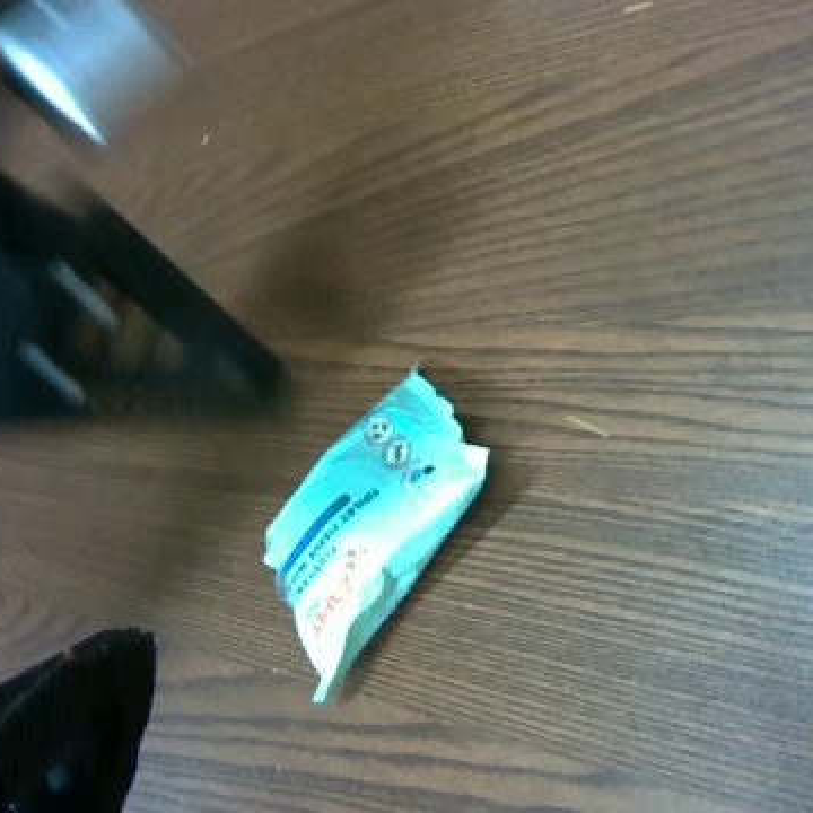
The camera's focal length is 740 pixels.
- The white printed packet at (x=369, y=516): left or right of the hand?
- left
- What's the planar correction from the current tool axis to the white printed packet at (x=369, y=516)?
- 5.3 cm left, 9.0 cm down
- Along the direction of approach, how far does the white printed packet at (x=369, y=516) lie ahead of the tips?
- ~17.3 cm
